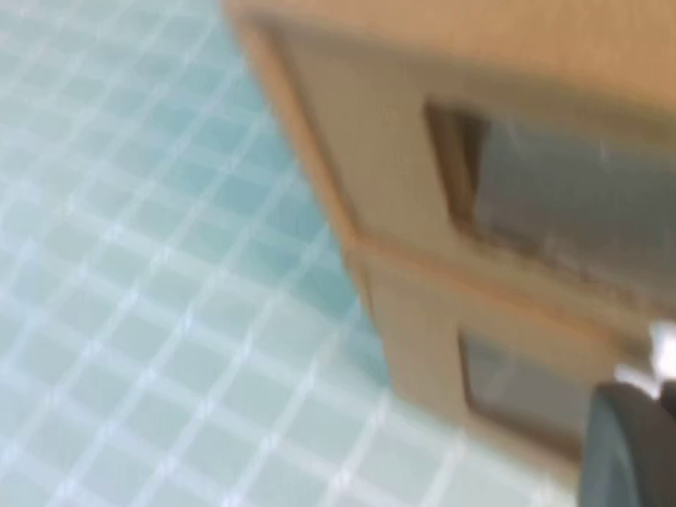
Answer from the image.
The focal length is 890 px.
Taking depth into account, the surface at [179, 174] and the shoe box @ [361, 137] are 38 centimeters apart.
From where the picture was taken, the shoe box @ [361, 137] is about 29 centimeters away.
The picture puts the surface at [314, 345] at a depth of 53 centimeters.
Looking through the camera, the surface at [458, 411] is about 46 centimeters away.
